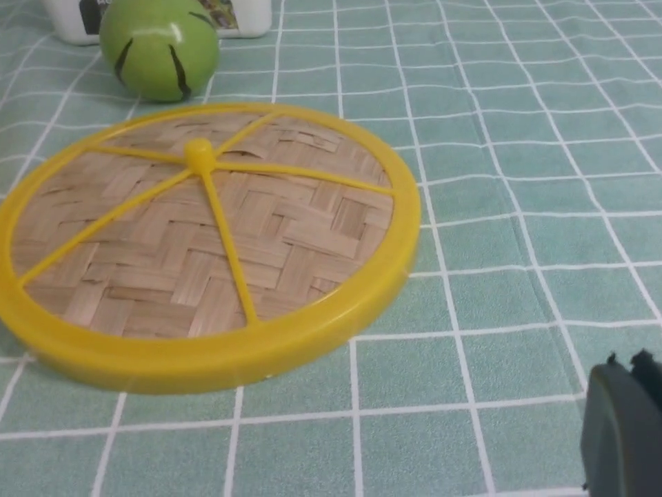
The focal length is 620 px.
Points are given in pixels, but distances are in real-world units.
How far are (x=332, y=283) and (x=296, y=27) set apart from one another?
13.62 inches

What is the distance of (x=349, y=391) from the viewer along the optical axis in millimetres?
259

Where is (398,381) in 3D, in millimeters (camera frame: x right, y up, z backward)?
(28, -56, -261)

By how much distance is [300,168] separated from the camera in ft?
1.067

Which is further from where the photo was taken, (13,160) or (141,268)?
(13,160)

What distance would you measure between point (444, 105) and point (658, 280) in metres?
0.197

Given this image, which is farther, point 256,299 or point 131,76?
point 131,76

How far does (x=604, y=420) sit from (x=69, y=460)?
0.701 ft

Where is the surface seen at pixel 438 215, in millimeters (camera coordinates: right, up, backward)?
(60, 18, -342)

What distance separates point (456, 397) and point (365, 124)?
224 mm

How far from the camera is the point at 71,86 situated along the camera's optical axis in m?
0.481

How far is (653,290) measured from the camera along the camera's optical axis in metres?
0.288

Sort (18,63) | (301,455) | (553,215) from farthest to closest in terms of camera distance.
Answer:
(18,63), (553,215), (301,455)

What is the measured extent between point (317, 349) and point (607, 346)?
126 mm

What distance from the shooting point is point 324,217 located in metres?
0.302

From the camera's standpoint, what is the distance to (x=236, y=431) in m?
0.249

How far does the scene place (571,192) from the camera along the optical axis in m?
0.349

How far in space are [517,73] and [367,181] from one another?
20.2 cm

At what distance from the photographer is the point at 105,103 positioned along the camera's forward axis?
0.459m

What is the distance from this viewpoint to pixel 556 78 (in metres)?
0.450

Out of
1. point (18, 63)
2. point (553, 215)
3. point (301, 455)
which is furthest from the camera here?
point (18, 63)

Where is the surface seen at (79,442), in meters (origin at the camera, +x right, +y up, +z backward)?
(-0.097, -0.075, -0.250)
